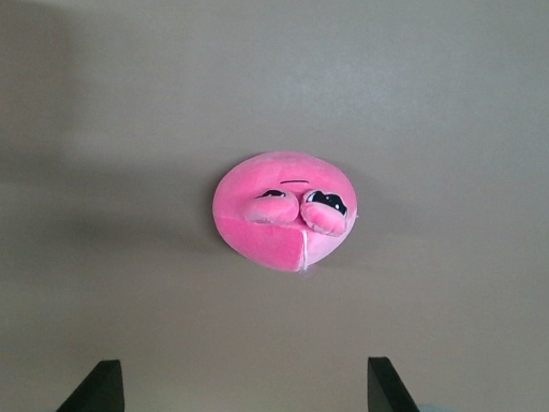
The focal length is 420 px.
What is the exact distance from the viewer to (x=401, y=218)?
0.632 metres

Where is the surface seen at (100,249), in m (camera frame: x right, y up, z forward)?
(-0.268, -0.067, 0.634)

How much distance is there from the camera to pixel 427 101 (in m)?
0.598

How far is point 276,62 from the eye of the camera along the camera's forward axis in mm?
584

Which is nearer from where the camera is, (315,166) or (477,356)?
(315,166)

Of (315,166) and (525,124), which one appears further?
(525,124)

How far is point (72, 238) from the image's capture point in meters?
0.630

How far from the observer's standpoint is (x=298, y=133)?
0.604m

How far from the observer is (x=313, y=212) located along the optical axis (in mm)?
444

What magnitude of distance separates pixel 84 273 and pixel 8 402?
0.279 meters

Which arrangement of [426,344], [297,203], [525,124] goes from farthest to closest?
[426,344] > [525,124] > [297,203]

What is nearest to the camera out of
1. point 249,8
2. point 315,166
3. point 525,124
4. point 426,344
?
point 315,166

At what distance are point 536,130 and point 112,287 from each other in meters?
0.684

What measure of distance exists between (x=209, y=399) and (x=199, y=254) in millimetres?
256

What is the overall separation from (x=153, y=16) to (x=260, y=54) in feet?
0.502

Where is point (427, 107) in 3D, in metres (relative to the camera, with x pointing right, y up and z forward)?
(0.220, 0.141, 0.600)

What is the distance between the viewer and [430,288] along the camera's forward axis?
65.5 cm

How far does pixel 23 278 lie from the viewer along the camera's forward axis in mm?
642

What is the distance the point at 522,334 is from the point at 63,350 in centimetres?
75.3

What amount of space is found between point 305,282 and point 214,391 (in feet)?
0.797

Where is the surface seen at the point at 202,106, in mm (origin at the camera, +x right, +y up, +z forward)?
(-103, 141, 595)

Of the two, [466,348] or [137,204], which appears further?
[466,348]

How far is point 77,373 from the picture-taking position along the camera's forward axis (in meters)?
0.676
